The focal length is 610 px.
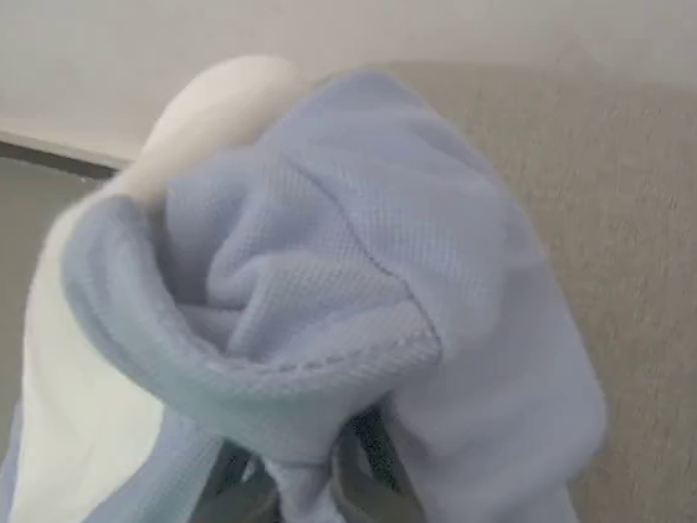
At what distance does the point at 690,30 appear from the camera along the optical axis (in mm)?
396

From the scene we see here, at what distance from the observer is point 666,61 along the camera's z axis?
1.372 ft

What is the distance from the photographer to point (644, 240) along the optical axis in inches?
12.83

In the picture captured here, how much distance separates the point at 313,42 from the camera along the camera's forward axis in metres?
0.545

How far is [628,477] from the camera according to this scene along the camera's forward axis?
0.239 metres

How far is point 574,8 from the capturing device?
420mm

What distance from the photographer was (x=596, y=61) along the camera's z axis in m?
0.440

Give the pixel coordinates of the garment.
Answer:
[311,252]

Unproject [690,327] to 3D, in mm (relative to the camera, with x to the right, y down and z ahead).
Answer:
(156, 31, 285)

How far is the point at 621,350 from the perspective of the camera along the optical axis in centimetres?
27.9

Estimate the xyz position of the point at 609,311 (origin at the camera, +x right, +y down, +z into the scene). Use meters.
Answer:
(0.123, 0.024, 0.296)
